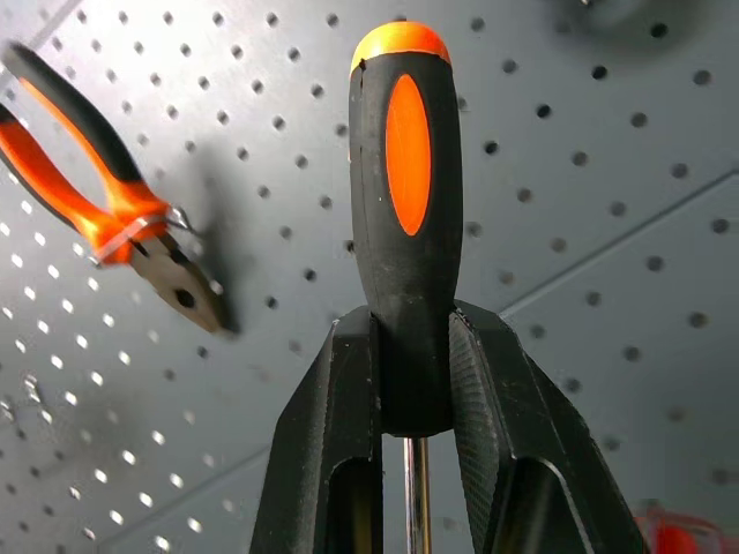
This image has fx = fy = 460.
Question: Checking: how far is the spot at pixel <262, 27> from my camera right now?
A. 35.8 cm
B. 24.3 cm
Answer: B. 24.3 cm

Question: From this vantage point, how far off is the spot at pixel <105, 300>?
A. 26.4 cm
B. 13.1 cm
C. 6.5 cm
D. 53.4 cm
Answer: A. 26.4 cm

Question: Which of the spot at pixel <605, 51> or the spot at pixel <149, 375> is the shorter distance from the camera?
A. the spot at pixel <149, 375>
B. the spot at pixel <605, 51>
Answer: B. the spot at pixel <605, 51>

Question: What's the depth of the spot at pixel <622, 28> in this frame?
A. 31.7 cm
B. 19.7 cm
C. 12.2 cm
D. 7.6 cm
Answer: B. 19.7 cm

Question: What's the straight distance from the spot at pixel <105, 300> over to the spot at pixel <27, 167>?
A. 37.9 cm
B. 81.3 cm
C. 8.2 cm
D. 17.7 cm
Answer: C. 8.2 cm

